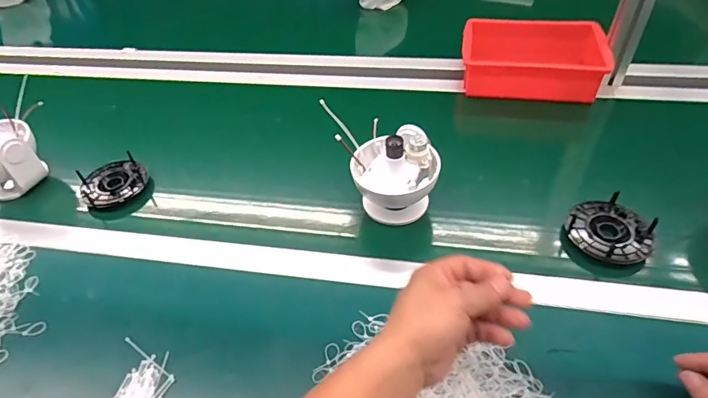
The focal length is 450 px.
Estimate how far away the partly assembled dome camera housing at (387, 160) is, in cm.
62.7
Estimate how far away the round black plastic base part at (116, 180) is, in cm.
70.9
